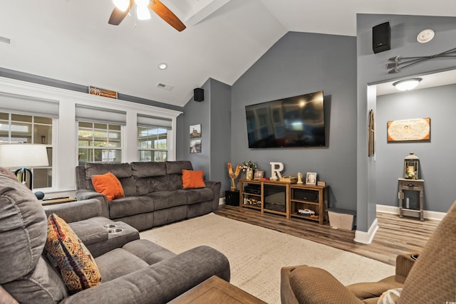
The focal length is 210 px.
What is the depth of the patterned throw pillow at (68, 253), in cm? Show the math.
Opposite edges: (48, 216), (96, 285)
Physical span ≈ 39.1 cm
Span in the image = √((96 − 48)² + (285 − 216)²) = 84 px
Distance = focal length × physical span ÷ span in the image = 210 × 39.1 ÷ 84 = 97.8 cm
